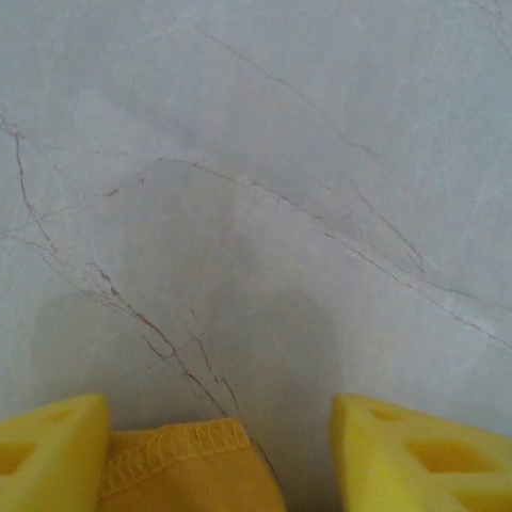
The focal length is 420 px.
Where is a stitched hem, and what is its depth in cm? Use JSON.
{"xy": [180, 443], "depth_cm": 8.7}
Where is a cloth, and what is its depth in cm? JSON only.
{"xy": [190, 466], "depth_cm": 8.5}
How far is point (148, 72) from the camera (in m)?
0.091
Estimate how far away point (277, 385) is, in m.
0.103
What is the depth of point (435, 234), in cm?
10.2
